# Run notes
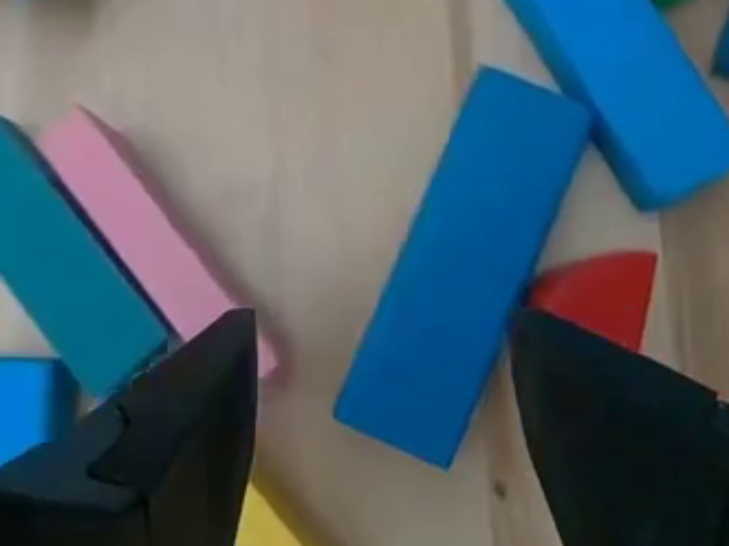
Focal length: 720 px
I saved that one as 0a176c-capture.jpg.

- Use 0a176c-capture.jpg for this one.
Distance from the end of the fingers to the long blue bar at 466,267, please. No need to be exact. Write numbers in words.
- Six centimetres
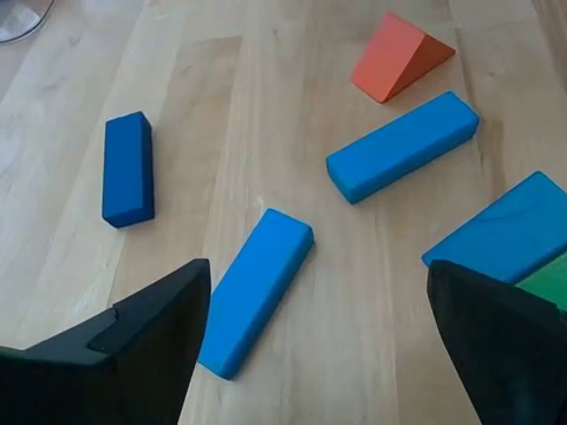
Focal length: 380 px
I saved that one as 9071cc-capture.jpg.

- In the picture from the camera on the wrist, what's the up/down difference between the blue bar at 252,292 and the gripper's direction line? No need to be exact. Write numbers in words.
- Down by three centimetres
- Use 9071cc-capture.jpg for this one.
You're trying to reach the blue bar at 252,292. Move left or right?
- Left
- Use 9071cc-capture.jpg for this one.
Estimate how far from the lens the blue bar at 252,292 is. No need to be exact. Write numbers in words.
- Seventeen centimetres
